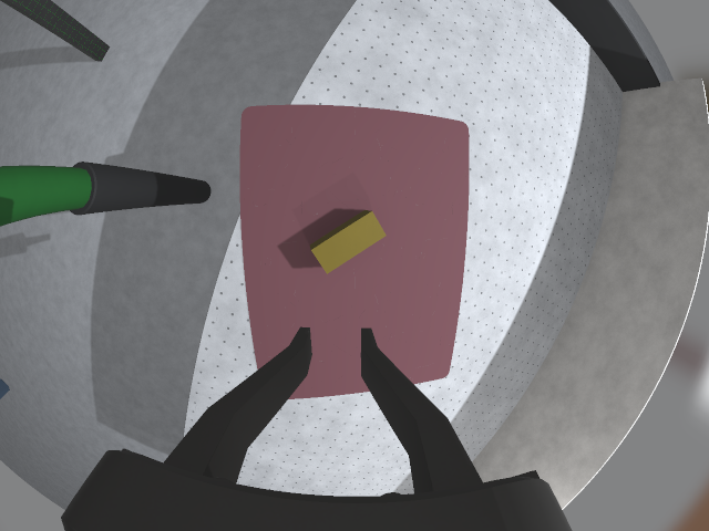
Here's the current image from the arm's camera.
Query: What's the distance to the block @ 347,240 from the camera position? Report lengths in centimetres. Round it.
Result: 38
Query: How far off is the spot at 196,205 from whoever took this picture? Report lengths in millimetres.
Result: 957
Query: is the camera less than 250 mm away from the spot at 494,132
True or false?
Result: False.
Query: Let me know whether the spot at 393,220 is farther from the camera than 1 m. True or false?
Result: False.
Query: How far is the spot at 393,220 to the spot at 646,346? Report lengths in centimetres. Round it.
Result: 62
